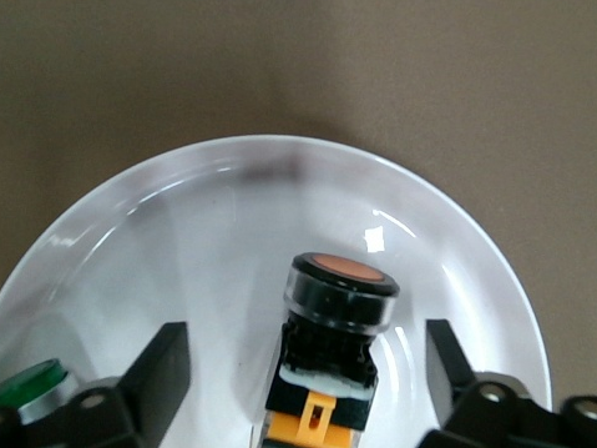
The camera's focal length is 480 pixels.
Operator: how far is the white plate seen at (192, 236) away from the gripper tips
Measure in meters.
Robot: Roughly 0.051 m.
